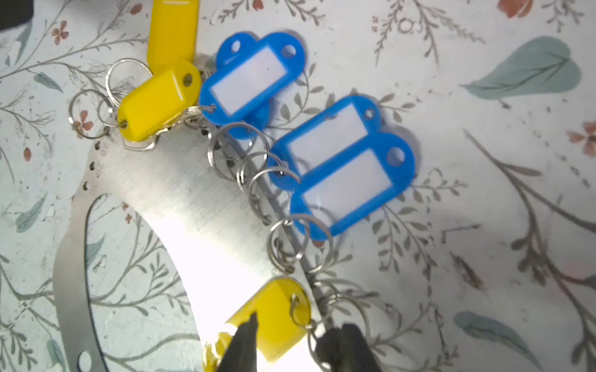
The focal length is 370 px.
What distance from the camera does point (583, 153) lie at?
0.371 feet

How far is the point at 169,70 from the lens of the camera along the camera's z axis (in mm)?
159

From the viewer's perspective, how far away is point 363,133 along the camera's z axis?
0.450 ft

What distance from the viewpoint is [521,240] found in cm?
11.8

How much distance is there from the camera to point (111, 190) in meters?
0.18

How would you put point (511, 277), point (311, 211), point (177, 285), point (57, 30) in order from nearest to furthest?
point (511, 277) < point (311, 211) < point (177, 285) < point (57, 30)

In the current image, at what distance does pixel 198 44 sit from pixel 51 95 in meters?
0.10

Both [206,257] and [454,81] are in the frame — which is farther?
[206,257]

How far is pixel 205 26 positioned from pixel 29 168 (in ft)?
0.42

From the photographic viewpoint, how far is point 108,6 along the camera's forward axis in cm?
19.7

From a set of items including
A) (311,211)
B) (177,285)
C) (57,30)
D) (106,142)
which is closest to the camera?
(311,211)

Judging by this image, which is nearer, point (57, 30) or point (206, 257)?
point (206, 257)

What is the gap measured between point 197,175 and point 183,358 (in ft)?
0.23

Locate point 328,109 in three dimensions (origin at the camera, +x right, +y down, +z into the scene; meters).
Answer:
(0.012, -0.029, 0.142)

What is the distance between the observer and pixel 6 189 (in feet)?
0.69

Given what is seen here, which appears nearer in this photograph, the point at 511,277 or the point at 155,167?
the point at 511,277

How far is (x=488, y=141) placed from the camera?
0.402ft

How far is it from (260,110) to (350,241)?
0.06m

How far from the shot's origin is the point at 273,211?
14.9 cm

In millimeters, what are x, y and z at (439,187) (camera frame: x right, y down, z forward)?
(48, 0, 127)

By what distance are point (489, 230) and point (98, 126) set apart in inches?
7.24

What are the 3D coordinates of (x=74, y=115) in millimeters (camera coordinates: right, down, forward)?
(-122, -37, 197)

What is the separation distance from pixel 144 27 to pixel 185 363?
0.15 m
